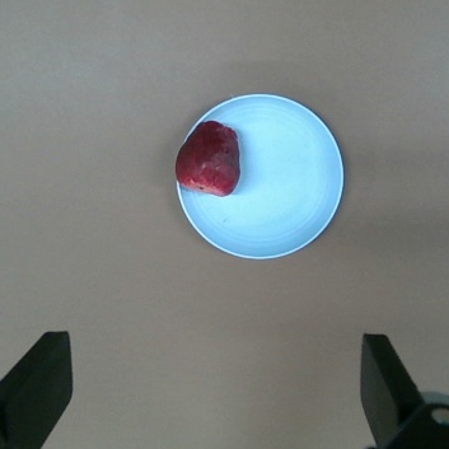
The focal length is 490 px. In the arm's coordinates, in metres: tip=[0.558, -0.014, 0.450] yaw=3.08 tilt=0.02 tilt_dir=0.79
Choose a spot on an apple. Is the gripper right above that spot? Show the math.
Apple: pixel (209, 159)
Spot straight below the gripper: (244, 190)
Gap right in the picture ≈ -0.036 m
Gap up in the picture ≈ 0.043 m
Picture right, in the arm's axes = (cos(yaw), sin(yaw)) = (cos(3.08), sin(3.08)) = (-0.998, 0.062)
Picture up, in the arm's axes = (-sin(yaw), cos(yaw)) = (-0.062, -0.998)
Move = gap right × picture right + gap up × picture up = -0.036 × (-0.998, 0.062) + 0.043 × (-0.062, -0.998) = (0.033, -0.045) m
Goal = tip + move = (0.558, -0.014) + (0.033, -0.045) = (0.591, -0.059) m
Distance to move = √(0.033² + (-0.045)²) = 0.056 m
Lined up (within 0.02 m)? 0.056 ≥ 0.02, so no
